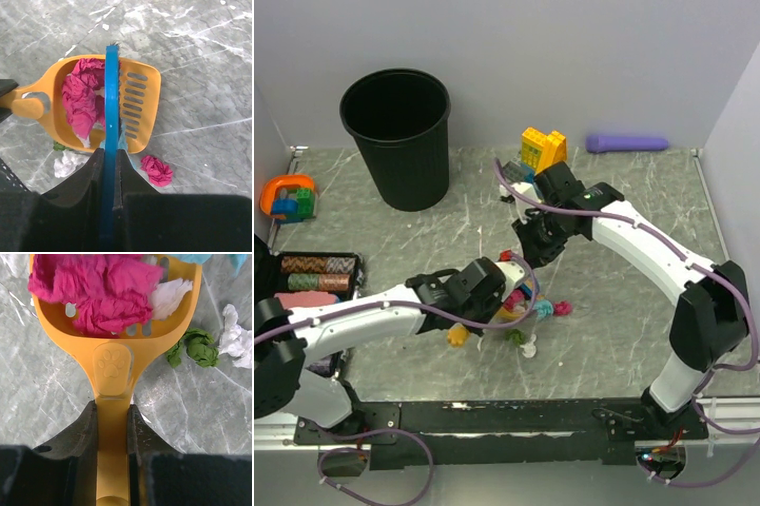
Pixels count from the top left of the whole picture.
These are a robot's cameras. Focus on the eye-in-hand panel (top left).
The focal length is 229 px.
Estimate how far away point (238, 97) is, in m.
0.246
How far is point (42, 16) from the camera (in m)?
0.267
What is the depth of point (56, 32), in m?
0.270
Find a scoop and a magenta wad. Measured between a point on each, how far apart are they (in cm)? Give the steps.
Scoop: at (140, 105), depth ~ 23.3 cm
Magenta wad: at (156, 171), depth ~ 28.4 cm
Offset across the image ~ 8.2 cm
Depth offset = 28.4 - 23.3 = 5.1 cm
Total distance = sqrt(offset across the image**2 + depth offset**2) = sqrt(8.2**2 + 5.1**2) = 9.7 cm
